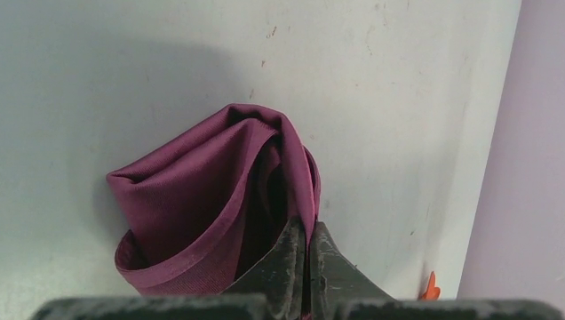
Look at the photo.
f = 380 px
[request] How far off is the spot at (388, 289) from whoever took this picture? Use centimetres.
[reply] About 39.1 cm
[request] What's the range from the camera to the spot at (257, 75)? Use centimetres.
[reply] About 17.9 cm
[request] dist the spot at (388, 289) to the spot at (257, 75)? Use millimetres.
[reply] About 302 mm
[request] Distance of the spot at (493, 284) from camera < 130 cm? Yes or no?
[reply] Yes
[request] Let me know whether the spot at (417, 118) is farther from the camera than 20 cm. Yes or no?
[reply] Yes
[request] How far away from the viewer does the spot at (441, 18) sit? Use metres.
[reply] About 0.351 m
